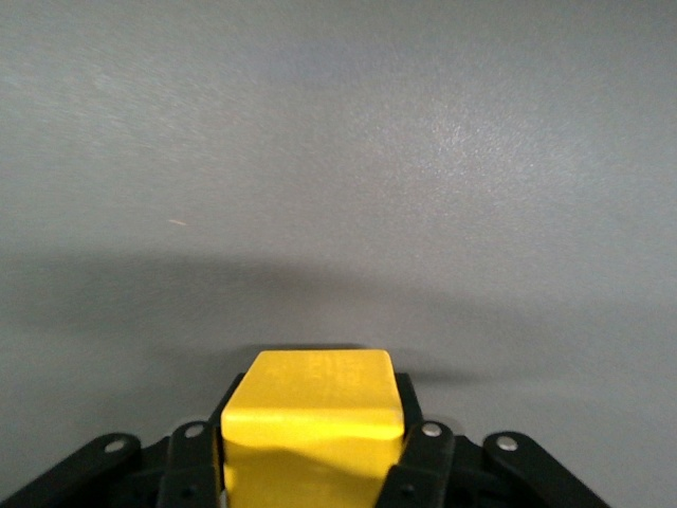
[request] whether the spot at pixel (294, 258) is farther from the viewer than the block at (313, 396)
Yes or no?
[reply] yes
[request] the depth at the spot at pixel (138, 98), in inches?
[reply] 6.3 inches.
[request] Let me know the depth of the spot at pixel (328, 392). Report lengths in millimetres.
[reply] It's roughly 119 millimetres from the lens.
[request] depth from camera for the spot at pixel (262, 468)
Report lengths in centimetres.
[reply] It's roughly 10.9 centimetres from the lens.
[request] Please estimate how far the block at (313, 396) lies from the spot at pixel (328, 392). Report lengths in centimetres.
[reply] Somewhere around 0.5 centimetres.
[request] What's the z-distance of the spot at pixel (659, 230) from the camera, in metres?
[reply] Roughly 0.177 metres from the viewpoint.
